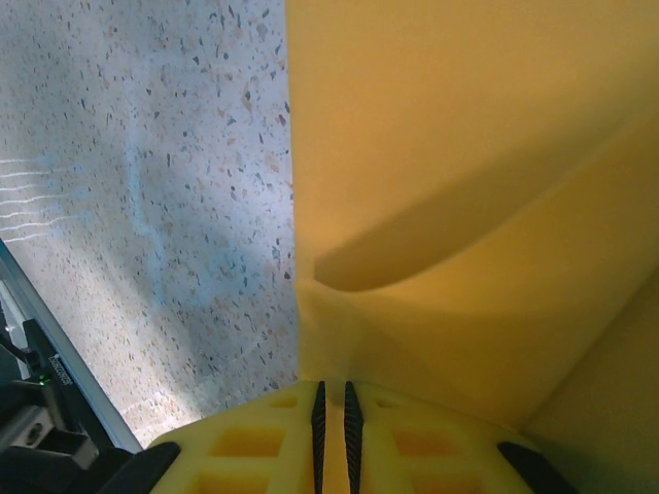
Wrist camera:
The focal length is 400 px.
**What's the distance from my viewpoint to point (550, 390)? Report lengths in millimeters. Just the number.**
60

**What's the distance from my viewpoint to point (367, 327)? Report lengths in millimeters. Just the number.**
82

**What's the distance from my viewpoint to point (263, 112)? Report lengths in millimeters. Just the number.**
92

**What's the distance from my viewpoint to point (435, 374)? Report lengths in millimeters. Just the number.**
74

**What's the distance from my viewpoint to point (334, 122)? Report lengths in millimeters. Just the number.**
75

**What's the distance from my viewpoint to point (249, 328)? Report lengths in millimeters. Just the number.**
120

